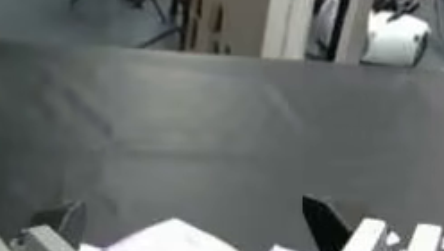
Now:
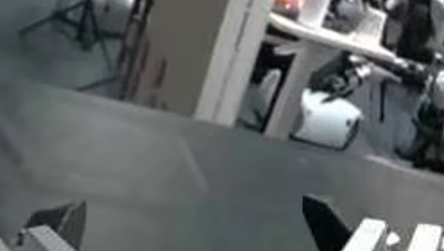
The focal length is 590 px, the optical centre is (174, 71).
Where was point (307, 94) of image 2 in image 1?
[371, 15]
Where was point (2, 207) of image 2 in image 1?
[103, 178]
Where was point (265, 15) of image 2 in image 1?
out of view
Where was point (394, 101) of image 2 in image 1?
out of view
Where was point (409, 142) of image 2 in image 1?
out of view
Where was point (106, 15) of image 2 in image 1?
out of view
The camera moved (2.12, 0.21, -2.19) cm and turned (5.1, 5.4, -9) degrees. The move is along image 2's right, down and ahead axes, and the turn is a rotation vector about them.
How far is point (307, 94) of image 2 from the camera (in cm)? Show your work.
Match in image 1: (371, 15)
Lens distortion: small
Without the rotation = (371, 15) rotated by (-5.1, -5.4, 9) degrees = (313, 95)
Parallax in x = 313 - 307 = 6 px, too small to triangulate
Estimated depth ~ 299.3 cm
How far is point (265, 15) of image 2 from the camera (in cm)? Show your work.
Match in image 1: out of view, so can't triangulate
Estimated depth ~ 139.0 cm
